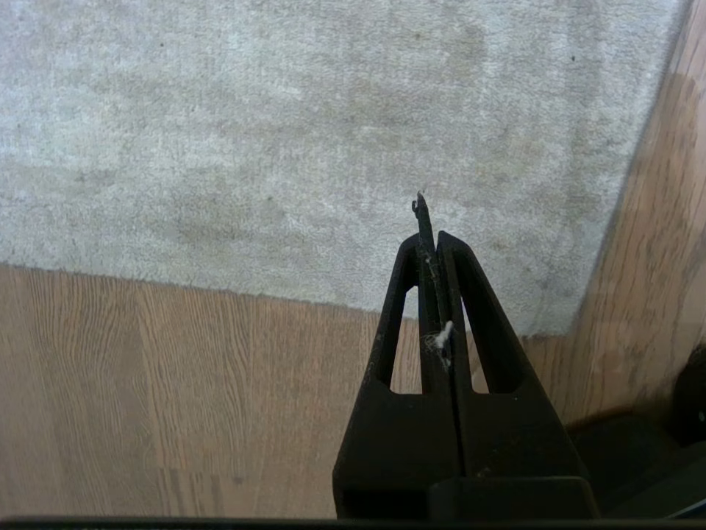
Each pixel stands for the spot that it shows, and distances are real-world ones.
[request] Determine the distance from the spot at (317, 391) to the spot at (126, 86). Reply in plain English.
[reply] Estimated: 37.3 centimetres.
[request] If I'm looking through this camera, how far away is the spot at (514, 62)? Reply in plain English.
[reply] Close to 40.7 centimetres.
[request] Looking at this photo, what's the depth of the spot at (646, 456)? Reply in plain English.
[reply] The camera is 46.4 centimetres from the spot at (646, 456).
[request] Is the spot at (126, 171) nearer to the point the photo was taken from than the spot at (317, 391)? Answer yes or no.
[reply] yes
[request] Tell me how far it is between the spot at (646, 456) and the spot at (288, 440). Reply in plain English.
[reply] Somewhere around 40.8 centimetres.
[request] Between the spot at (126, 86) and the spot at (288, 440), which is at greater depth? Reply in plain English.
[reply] The spot at (288, 440) sits farther back.
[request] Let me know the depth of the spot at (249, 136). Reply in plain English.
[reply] It's 46.0 centimetres away.
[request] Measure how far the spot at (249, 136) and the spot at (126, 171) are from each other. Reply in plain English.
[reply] Best guess: 13.1 centimetres.
